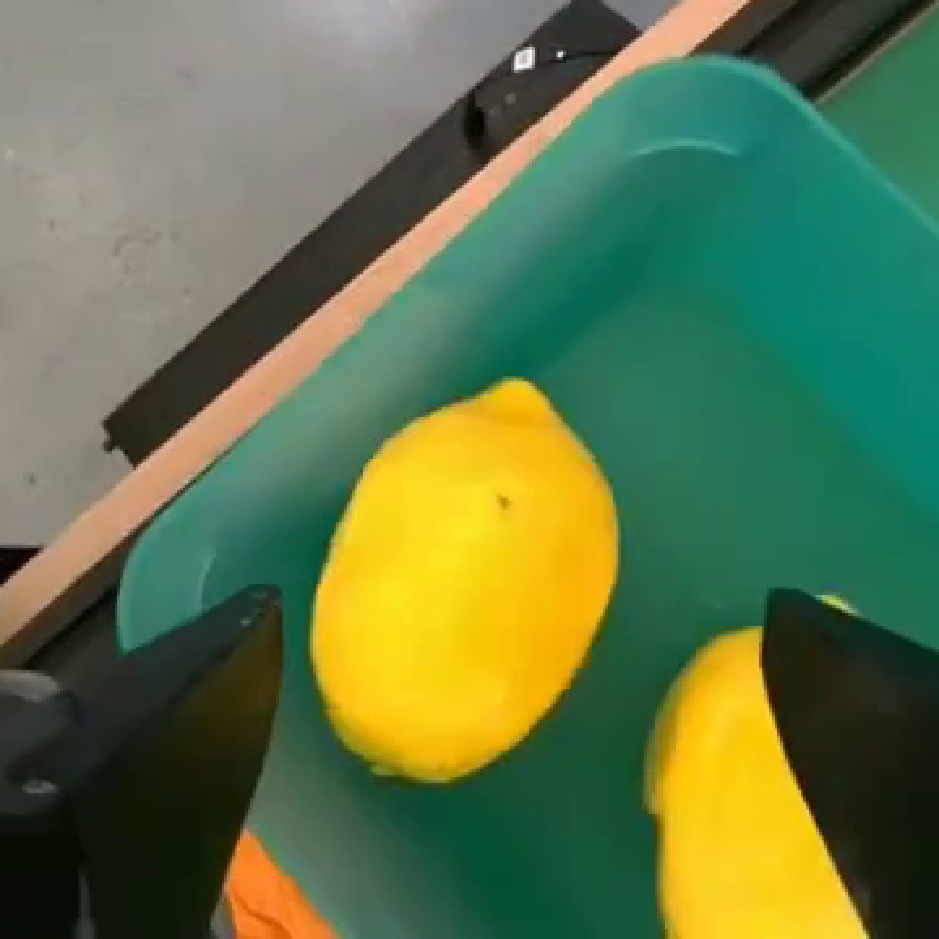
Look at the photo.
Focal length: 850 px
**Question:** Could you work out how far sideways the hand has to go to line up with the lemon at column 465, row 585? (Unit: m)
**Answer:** left: 0.008 meters

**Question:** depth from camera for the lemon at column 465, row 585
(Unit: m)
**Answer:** 0.132 meters

